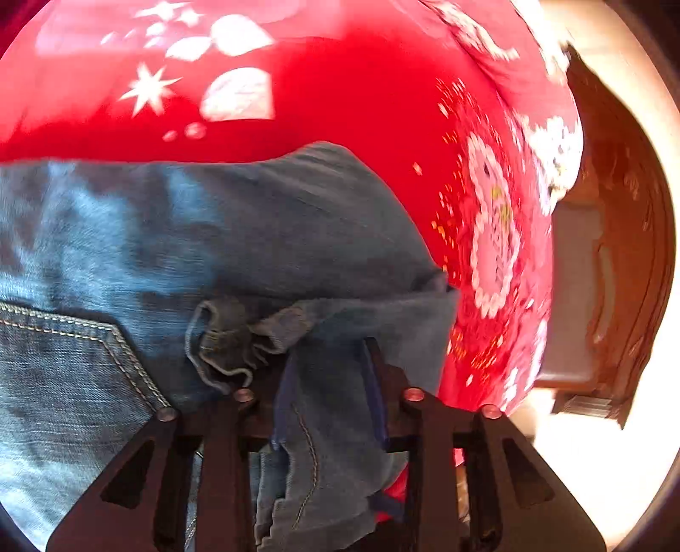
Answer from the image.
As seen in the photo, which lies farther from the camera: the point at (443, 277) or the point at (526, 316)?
the point at (526, 316)
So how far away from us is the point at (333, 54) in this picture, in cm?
14.1 cm
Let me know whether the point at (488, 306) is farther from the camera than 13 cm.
yes
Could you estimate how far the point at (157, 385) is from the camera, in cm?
7.7 cm
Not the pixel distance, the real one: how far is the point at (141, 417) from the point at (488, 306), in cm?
35.6 cm
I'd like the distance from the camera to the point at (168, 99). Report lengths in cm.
8.8 cm
